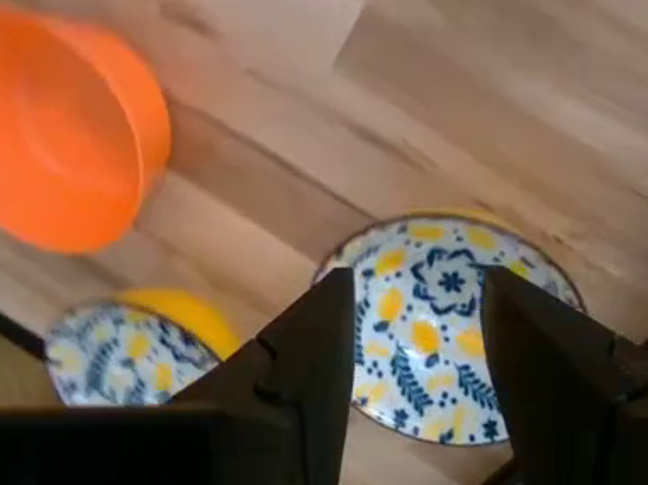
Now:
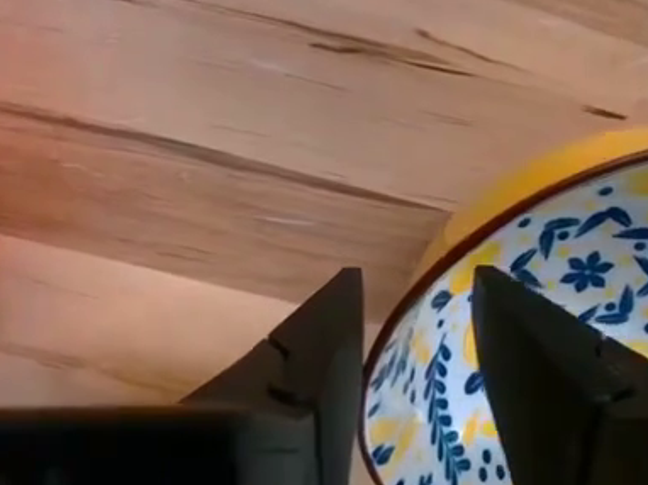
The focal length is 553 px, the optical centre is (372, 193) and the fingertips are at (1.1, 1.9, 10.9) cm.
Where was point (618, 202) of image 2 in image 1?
[466, 246]
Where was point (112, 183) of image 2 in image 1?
[234, 162]
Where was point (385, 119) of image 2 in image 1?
[372, 173]
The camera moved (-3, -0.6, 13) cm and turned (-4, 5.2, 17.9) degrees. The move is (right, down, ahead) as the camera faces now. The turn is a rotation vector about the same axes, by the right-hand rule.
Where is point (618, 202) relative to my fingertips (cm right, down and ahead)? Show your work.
Same point in image 1: (466, 246)
Lens distortion: small
With the camera's turn undone = (466, 246) rotated by (4, -5.2, -17.9) degrees = (421, 184)
Disparity in x = 421 − 618 = -197 px
Pixels from centre = 421 − 372 = 49 px
Depth = (focal length × move right − pixels from centre × move ahead) ÷ disparity = (553 × (-3) − 49 × 13) ÷ (-197) = (-1659 − 637) ÷ (-197) = -2296 ÷ (-197) = 11.7 cm
Right of the camera = (x − centre x) × depth ÷ focal length = (618 − 372) × 11.7 ÷ 553 = 5.2 cm
Down from the camera = (y − centre y) × depth ÷ focal length = (202 − 193) × 11.7 ÷ 553 = 0.2 cm
Offset = (right, down, depth) − fingertips = (5.2, 0.2, 11.7) − (1.1, 1.9, 10.9) = (4.1, -1.7, 0.8) cm
Between the fingers? maybe
